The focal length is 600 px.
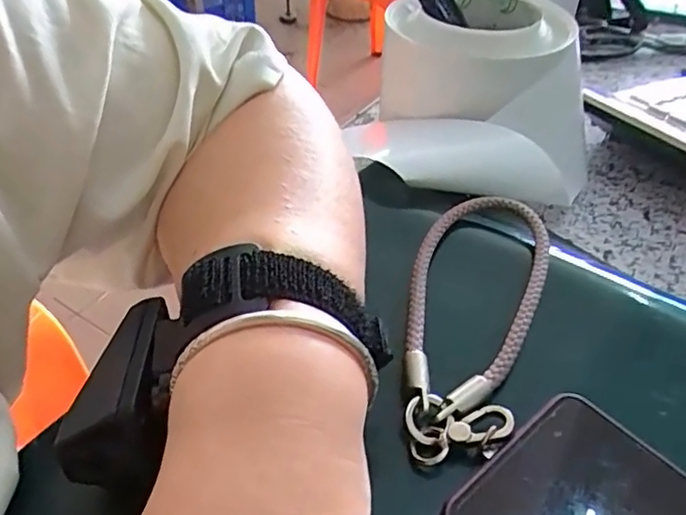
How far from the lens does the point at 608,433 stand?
0.223 m

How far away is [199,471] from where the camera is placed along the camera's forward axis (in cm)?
15.3

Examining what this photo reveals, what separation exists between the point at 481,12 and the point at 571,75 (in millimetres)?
104

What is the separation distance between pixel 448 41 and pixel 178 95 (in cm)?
20.8

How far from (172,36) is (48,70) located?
0.062 meters

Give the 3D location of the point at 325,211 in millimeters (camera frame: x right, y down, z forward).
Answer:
(-7, -18, 230)

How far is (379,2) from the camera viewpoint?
155.2 cm

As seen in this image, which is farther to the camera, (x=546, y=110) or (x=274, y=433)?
(x=546, y=110)

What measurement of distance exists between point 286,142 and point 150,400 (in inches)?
4.56

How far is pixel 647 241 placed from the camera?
1.252 ft

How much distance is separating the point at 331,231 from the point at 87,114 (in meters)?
0.099

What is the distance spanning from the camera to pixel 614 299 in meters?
0.288

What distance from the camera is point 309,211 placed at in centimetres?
22.4

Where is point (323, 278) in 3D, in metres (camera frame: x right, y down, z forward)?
(-0.006, 0.007, 0.199)

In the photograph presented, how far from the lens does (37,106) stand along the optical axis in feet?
0.679

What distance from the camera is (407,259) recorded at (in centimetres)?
30.4

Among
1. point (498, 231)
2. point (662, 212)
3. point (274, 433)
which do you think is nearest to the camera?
point (274, 433)

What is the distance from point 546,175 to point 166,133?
237 millimetres

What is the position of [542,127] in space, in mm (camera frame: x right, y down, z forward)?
(155, -101, 462)

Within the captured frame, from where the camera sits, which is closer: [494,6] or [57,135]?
[57,135]

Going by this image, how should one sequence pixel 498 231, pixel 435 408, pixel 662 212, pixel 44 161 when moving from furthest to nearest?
pixel 662 212, pixel 498 231, pixel 435 408, pixel 44 161

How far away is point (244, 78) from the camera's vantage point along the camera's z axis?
0.880 ft

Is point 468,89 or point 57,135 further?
point 468,89
